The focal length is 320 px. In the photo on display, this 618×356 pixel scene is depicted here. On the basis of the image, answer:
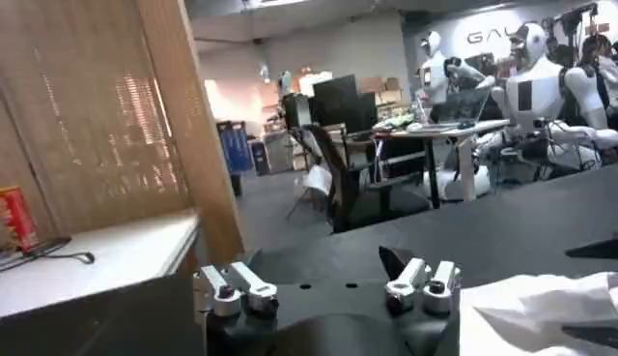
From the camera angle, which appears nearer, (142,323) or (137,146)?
(142,323)

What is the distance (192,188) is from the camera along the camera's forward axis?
1278 mm

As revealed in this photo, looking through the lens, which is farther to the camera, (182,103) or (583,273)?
(182,103)

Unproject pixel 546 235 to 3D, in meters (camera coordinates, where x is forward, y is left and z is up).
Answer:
(0.435, -0.329, -0.078)

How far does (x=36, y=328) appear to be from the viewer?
0.522 metres

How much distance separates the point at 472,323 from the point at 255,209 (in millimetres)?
4154

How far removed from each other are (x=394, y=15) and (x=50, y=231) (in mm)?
5813

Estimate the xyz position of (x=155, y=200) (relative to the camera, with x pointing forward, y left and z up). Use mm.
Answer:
(1322, 628, -93)

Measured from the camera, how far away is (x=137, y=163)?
4.258 ft

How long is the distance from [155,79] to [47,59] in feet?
1.291

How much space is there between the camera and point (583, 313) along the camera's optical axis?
284 mm

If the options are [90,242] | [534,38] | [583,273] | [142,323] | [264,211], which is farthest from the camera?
[264,211]

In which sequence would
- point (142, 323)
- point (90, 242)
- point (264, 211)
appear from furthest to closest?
point (264, 211) → point (90, 242) → point (142, 323)

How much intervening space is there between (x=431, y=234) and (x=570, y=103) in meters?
1.713

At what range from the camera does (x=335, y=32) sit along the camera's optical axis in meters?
5.513

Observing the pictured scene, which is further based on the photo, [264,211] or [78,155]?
[264,211]

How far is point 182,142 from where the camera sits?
1229 mm

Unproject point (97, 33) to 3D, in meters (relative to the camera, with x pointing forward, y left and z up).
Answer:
(1.204, 0.800, 0.552)

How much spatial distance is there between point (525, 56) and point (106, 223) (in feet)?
7.583

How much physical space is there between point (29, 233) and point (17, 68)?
618mm

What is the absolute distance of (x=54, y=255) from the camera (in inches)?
39.06

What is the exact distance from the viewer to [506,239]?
44.8 centimetres

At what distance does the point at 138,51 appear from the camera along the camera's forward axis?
1225mm
